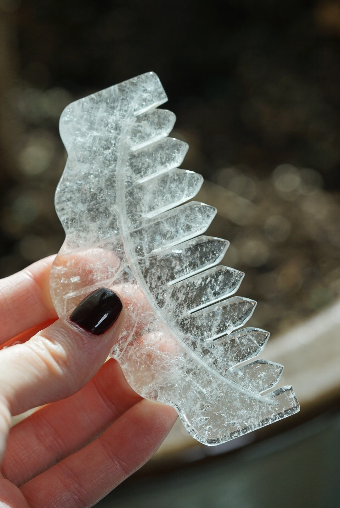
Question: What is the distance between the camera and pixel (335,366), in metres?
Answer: Estimated at 0.236 metres.

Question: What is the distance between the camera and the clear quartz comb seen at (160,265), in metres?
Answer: Estimated at 0.182 metres.

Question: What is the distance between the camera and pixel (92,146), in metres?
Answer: Estimated at 0.185 metres.

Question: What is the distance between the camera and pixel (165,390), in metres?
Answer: Estimated at 0.178 metres.

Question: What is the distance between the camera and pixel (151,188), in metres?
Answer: Estimated at 0.185 metres.

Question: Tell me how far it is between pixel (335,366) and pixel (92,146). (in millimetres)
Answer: Close to 120 millimetres.

